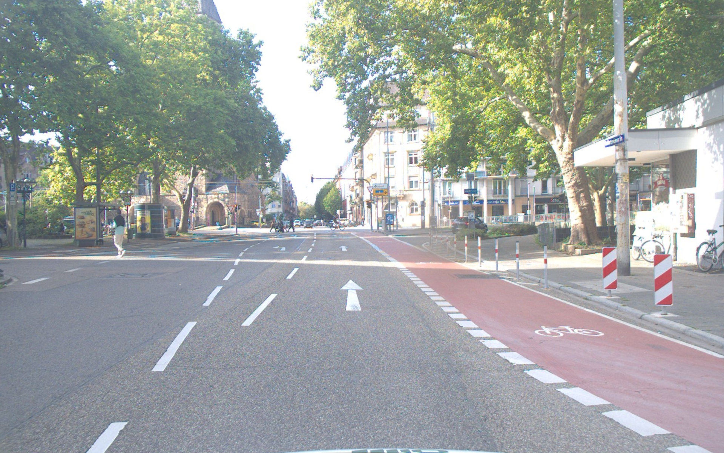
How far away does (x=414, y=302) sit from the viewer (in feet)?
36.2

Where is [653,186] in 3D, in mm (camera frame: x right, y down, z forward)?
(8974, -1081, 19129)

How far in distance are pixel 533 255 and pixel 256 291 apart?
12935mm

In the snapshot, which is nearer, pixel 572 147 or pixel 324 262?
pixel 324 262

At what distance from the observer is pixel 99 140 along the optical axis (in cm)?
3344

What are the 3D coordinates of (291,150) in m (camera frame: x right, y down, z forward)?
(-8.40, -7.61, 66.70)

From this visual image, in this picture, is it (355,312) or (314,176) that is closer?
(355,312)

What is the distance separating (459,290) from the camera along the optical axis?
12852 mm

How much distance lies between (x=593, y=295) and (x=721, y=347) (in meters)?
4.39

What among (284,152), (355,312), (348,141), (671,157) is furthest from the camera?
(284,152)

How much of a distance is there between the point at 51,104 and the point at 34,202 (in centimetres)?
2917

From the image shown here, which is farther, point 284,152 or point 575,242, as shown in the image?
point 284,152

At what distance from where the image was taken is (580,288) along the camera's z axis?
12.8 metres

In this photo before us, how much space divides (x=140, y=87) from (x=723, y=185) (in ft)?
99.8

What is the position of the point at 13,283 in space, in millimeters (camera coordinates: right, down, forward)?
(-8651, 1410, 14843)

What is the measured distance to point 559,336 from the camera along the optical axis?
7914mm

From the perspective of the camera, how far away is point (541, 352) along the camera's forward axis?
6.93 m

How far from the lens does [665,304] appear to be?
366 inches

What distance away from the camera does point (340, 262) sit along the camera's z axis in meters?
20.8

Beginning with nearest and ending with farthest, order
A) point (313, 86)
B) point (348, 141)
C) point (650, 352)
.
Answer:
point (650, 352) < point (313, 86) < point (348, 141)

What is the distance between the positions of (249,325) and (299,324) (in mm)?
707

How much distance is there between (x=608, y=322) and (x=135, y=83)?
3649 centimetres

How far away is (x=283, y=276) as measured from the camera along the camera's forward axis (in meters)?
15.8
